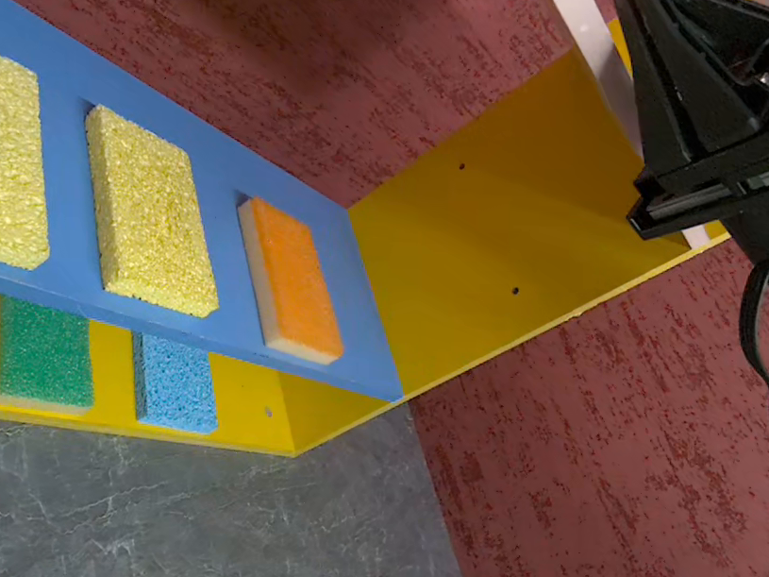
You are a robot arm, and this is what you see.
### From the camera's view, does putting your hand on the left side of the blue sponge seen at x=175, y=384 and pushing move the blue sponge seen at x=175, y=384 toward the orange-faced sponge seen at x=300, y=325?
Yes

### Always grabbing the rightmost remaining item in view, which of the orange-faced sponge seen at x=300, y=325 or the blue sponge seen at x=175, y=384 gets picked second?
The blue sponge

